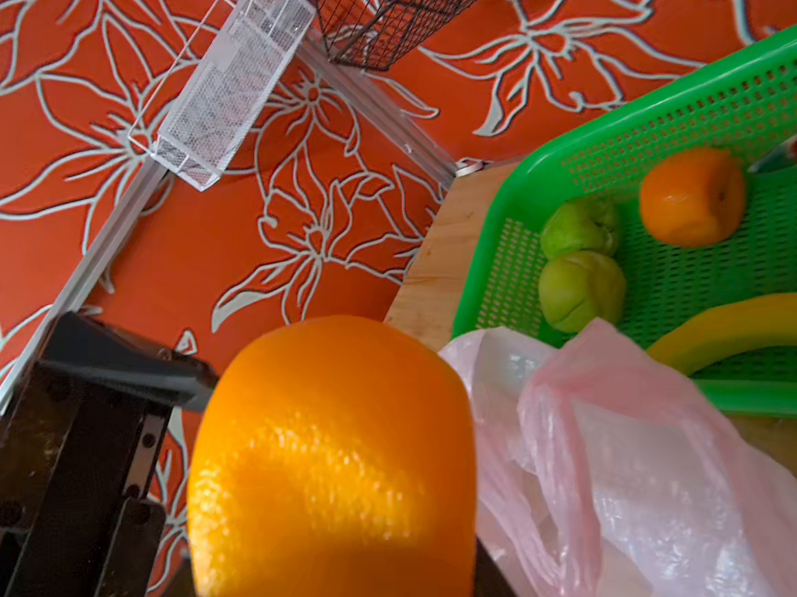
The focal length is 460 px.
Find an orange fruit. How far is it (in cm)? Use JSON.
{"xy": [331, 481], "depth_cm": 7.1}
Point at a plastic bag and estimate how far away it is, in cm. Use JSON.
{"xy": [703, 587], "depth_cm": 17.6}
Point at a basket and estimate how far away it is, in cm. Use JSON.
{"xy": [739, 106], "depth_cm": 36.0}
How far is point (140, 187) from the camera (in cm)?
65.5
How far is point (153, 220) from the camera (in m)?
0.68
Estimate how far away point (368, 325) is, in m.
0.09
